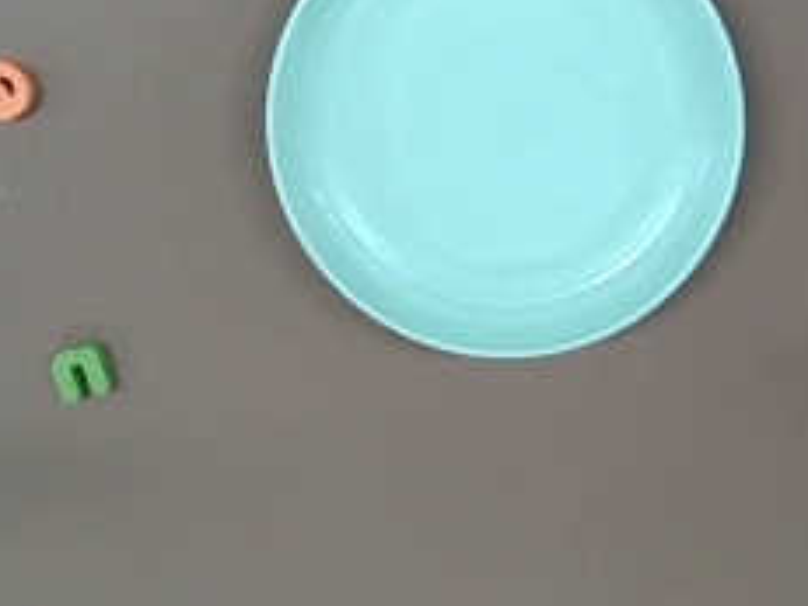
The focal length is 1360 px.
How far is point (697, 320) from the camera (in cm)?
60.2
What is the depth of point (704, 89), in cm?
56.5
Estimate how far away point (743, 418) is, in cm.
61.0
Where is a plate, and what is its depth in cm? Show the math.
Position in the image: (505, 85)
Edges: (267, 120), (743, 120)
Span in pixels = 743 - 267 = 476 px
Actual span ≈ 19.8 cm
Distance from the camera = focal length * actual span / span in pixels = 1360 * 19.8 / 476 = 56.6 cm
